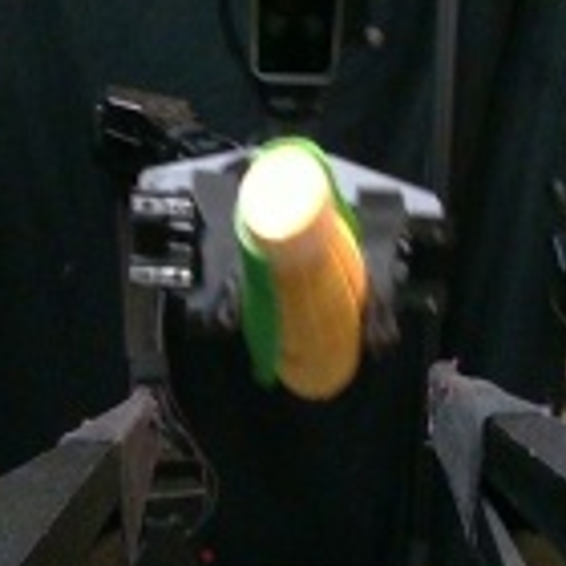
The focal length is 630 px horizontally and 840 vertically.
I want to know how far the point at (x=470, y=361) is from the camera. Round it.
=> 0.83 meters
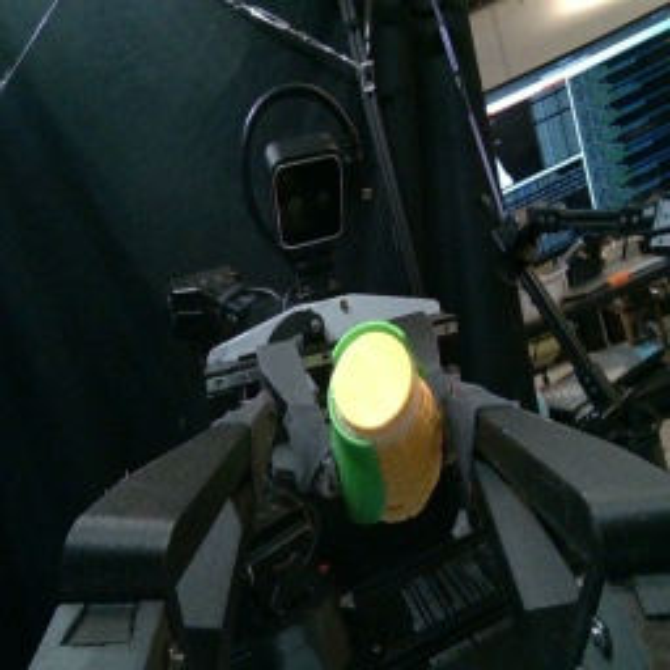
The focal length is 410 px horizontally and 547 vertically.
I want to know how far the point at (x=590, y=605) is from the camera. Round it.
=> 0.07 meters
